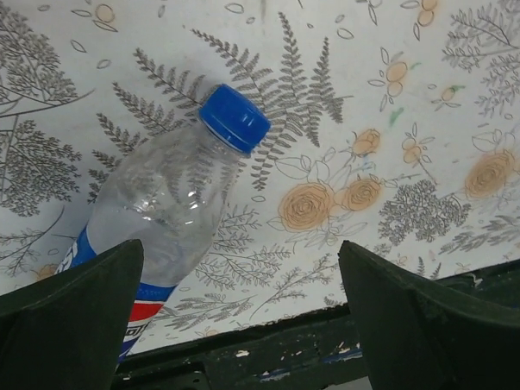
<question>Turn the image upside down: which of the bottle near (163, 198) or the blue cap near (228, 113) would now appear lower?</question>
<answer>the blue cap</answer>
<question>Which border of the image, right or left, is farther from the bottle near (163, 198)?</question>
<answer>right</answer>
